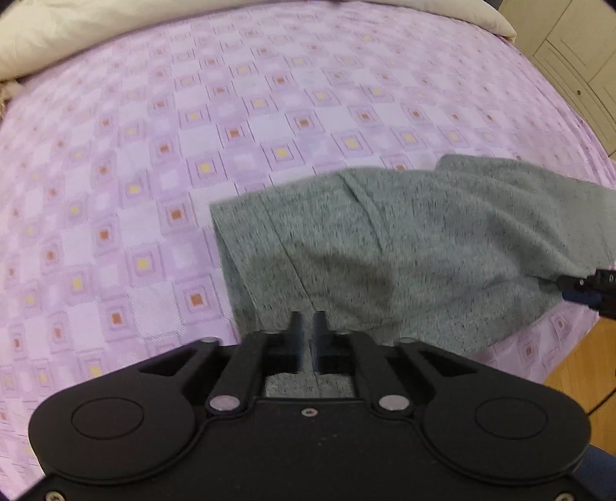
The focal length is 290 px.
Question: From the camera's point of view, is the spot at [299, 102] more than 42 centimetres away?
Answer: nope

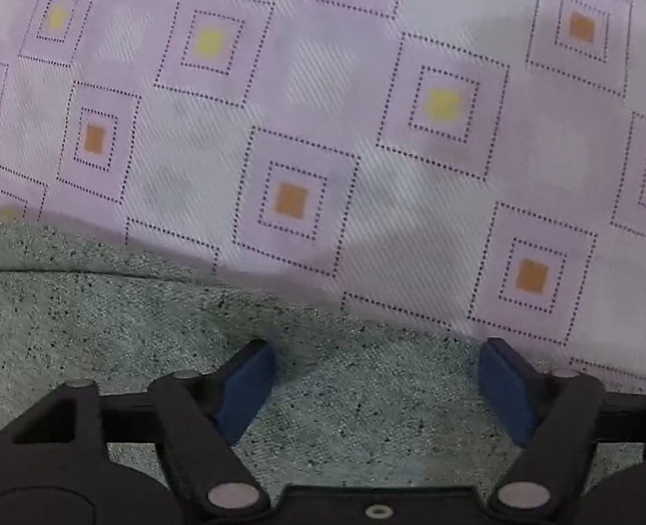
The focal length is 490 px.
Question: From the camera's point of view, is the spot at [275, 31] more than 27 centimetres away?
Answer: nope

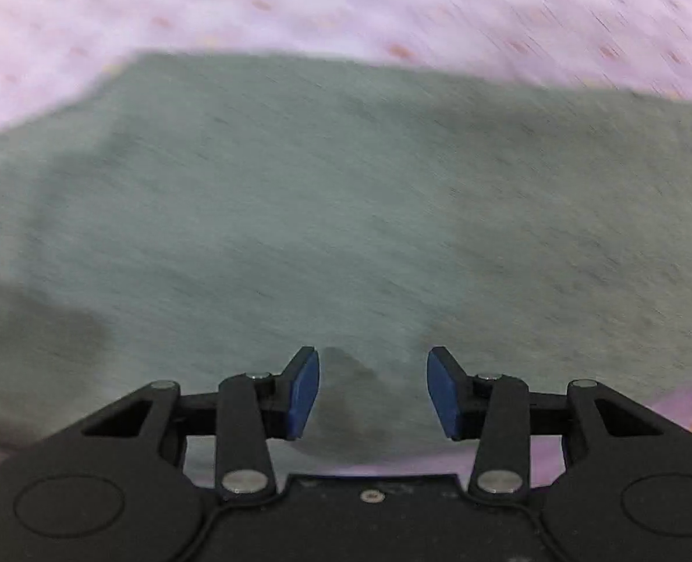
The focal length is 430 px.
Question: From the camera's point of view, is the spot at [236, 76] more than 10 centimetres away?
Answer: yep

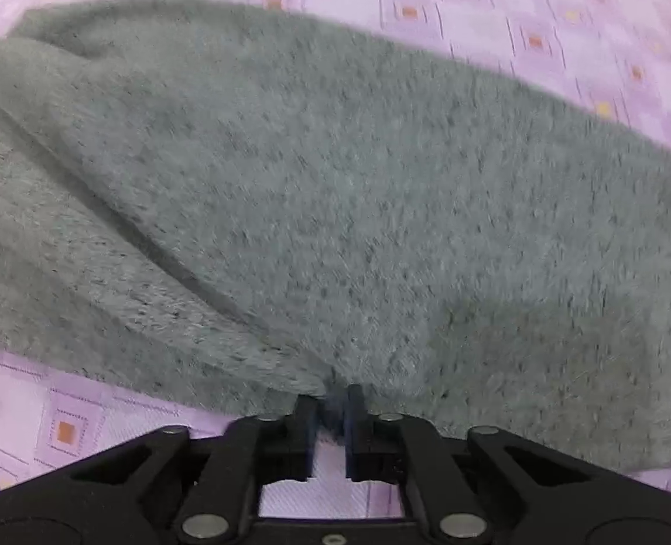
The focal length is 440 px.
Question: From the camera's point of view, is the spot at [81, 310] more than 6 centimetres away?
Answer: yep

